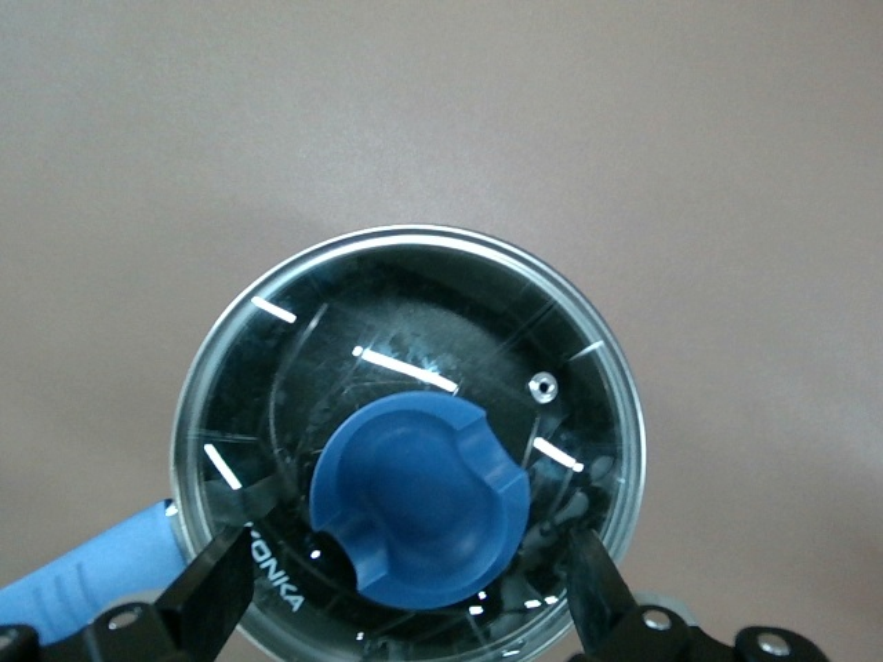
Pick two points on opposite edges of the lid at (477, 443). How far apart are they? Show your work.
Physical size: about 17.2 cm
Opposite edges: (173, 443), (642, 443)
Size in pixels = 642 - 173 = 469 px
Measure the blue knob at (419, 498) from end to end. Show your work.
Physical size: about 6.1 cm
Opposite edges: (357, 411), (482, 586)
Size in pixels = sqrt((482 - 357)^2 + (586 - 411)^2) = 215 px
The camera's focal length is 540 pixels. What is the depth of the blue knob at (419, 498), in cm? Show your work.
Depth = focal length * physical size / size in pixels = 540 * 6.1 / 215 = 15.3 cm
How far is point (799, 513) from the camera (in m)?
0.297
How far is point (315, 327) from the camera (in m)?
0.206
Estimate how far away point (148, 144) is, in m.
0.265
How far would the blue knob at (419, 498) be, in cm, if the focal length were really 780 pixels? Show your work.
Depth = focal length * physical size / size in pixels = 780 * 6.1 / 215 = 22.1 cm
